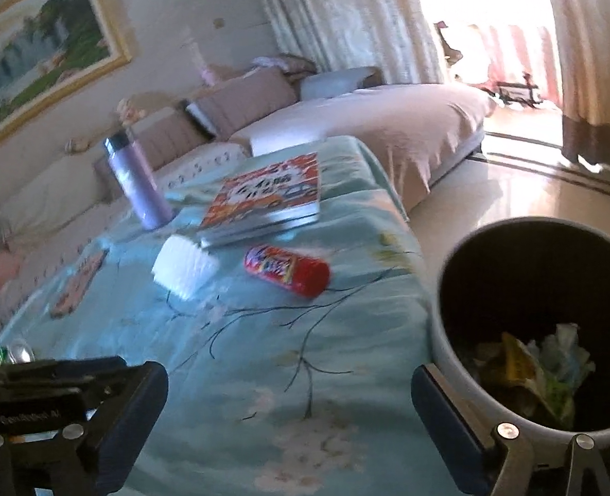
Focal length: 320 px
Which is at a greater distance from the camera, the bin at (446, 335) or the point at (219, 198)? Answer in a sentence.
When the bin at (446, 335) and the point at (219, 198) are compared by camera distance, the farther is the point at (219, 198).
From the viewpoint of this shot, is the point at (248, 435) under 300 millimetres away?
Yes
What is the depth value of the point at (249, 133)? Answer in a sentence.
The camera is separated from the point at (249, 133) by 1715 millimetres.
